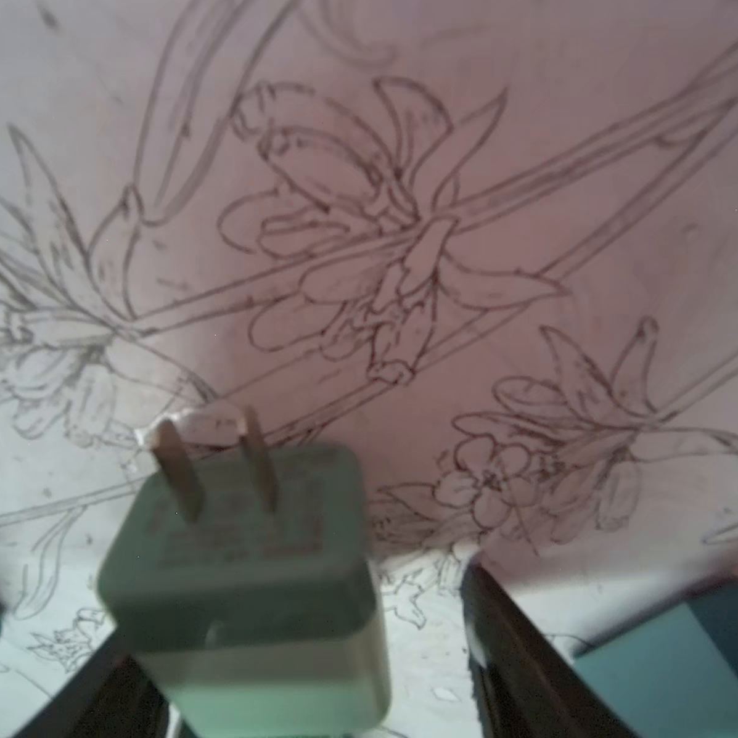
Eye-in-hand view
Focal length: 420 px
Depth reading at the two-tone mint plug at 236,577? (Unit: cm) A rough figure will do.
~6 cm
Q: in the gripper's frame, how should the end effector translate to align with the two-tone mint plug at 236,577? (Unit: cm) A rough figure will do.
left 1 cm / up 4 cm
